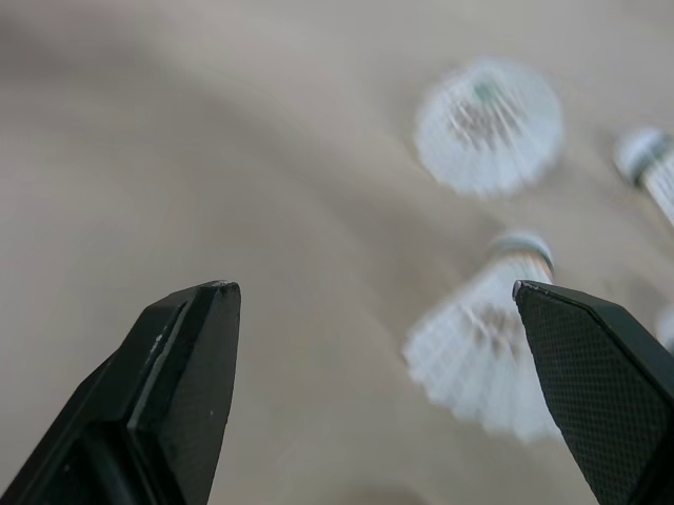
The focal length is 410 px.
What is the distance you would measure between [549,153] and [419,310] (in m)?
0.112

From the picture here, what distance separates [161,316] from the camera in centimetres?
7.1

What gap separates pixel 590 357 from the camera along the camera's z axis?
2.87 inches

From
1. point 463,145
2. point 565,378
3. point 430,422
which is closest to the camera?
point 565,378

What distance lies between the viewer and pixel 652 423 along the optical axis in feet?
0.194

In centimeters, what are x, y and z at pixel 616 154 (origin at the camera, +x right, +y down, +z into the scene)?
(14.9, -5.4, 21.9)

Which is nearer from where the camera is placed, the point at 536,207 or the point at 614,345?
the point at 614,345

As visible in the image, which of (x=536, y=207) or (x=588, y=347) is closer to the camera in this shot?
(x=588, y=347)

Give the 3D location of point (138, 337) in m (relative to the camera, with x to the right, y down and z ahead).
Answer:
(-0.033, 0.014, 0.067)

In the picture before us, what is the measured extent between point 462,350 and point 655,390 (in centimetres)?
9.8

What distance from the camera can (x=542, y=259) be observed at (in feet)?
0.580

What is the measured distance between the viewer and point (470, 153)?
0.194 meters

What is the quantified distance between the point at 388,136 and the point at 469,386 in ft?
0.429

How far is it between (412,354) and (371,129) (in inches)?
4.75

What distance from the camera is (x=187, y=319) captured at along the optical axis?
0.234 feet

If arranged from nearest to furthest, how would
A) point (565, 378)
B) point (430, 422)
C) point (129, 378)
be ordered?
point (129, 378) → point (565, 378) → point (430, 422)

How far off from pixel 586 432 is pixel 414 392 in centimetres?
7.7

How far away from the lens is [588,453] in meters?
0.073

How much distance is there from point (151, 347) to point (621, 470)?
0.251 ft

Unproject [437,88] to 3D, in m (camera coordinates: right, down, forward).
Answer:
(0.056, -0.095, 0.235)

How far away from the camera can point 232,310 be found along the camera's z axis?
9.5 cm

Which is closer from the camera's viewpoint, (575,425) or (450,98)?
(575,425)

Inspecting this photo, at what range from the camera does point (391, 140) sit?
215mm
